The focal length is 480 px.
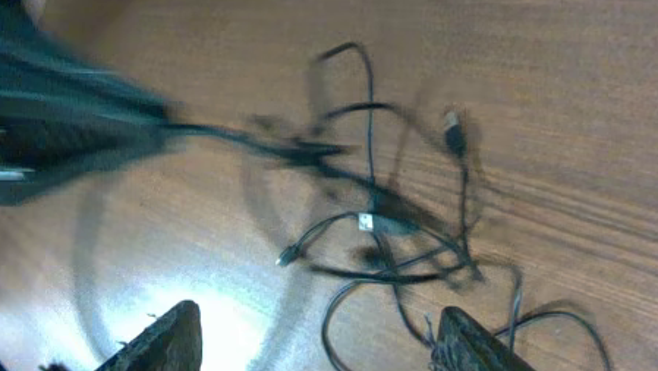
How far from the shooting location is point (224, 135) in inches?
19.72

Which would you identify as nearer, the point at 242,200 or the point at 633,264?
the point at 633,264

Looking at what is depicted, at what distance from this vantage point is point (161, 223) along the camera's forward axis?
53.7cm

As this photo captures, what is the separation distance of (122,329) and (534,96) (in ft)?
1.610

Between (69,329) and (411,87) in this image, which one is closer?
(411,87)

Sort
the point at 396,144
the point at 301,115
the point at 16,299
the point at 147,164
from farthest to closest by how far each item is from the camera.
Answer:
the point at 16,299
the point at 147,164
the point at 301,115
the point at 396,144

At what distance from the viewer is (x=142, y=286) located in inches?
21.18

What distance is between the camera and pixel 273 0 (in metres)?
0.495

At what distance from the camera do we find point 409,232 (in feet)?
1.226

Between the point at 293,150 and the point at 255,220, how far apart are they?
0.078m

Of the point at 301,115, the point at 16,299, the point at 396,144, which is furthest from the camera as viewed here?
the point at 16,299

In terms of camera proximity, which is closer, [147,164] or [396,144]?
[396,144]

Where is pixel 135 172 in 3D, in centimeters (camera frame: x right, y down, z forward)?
(-23.8, -1.7, 58.0)

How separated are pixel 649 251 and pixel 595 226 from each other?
1.23 inches

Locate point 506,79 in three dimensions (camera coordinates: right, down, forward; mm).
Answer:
(131, -78, 349)

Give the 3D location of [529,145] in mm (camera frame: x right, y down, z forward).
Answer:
(141, -28, 334)

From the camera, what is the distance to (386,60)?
0.408 m

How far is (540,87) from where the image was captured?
33.5cm

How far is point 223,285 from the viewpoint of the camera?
47.3 cm

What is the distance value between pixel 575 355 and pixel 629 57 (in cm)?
19.4

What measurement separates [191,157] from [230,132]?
2.50 inches

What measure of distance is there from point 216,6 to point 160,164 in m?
0.198

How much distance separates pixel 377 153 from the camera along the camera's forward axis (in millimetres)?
399
